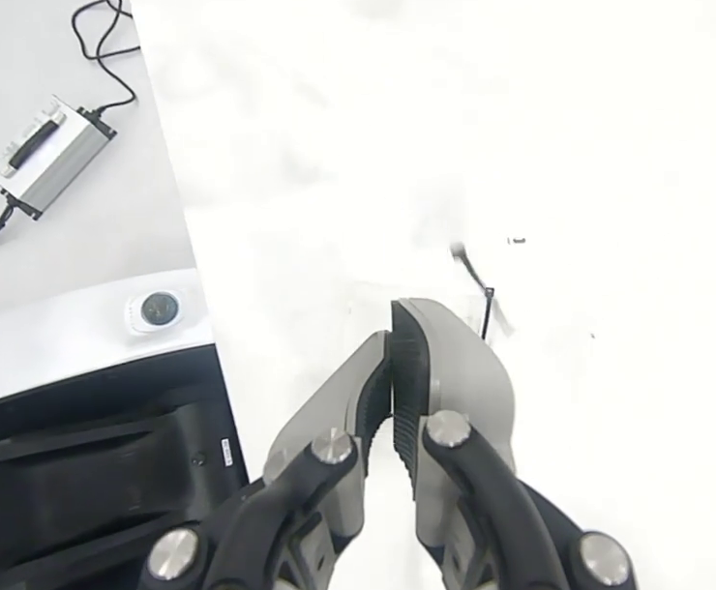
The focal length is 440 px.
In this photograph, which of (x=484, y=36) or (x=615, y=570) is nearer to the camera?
(x=615, y=570)

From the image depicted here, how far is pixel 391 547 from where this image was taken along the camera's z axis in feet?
0.79

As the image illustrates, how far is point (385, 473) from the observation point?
25.2 centimetres

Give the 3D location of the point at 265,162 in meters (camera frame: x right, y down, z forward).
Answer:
(-0.063, -0.092, 0.318)

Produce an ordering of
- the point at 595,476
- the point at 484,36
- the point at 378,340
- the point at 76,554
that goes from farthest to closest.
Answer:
the point at 76,554 > the point at 484,36 > the point at 595,476 > the point at 378,340

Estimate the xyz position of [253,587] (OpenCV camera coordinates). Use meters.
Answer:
(-0.015, 0.042, 0.060)

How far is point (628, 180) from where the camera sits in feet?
0.93

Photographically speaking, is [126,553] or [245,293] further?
[126,553]

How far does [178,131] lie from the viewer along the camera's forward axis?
1.089ft

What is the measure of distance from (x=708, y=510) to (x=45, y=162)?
1.33 meters

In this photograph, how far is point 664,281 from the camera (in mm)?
262

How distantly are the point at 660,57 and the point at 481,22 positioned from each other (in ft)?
0.43

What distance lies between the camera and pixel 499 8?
0.33 metres

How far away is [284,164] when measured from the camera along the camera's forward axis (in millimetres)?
316

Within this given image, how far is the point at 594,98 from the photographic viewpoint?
302mm

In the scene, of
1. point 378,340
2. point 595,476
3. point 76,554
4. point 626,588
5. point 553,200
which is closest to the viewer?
point 626,588

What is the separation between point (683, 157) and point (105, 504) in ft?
2.40

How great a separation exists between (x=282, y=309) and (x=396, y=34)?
0.22 m

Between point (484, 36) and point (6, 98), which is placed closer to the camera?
point (484, 36)

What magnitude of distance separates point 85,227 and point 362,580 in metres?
1.13

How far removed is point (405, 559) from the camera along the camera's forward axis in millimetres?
237

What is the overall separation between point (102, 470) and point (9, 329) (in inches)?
10.04

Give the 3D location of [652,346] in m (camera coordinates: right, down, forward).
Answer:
(0.185, 0.033, 0.252)
